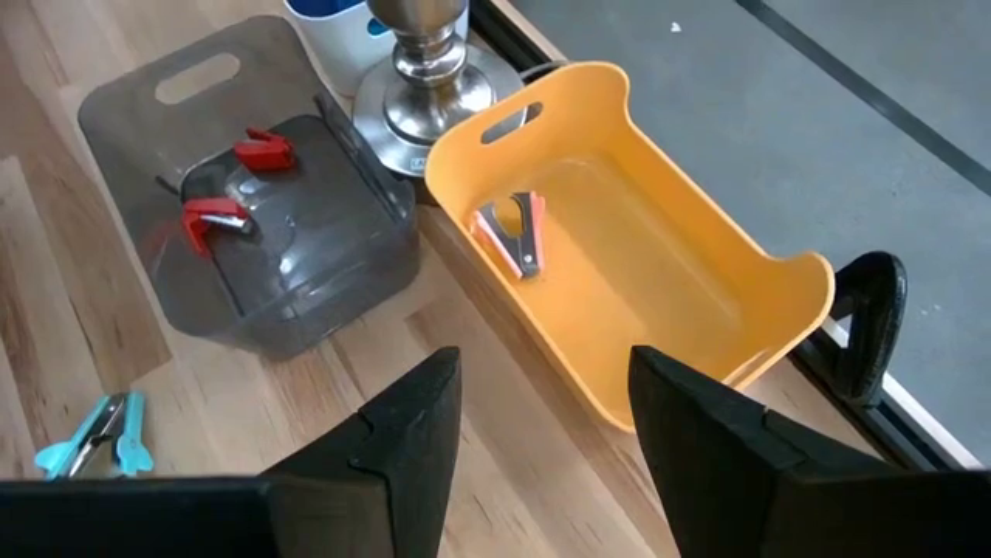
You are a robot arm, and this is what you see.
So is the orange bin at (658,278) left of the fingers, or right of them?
right
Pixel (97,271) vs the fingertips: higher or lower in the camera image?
higher
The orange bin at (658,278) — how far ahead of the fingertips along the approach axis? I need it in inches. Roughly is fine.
8
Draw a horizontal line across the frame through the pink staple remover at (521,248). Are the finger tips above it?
no
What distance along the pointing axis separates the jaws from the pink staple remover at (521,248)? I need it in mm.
219
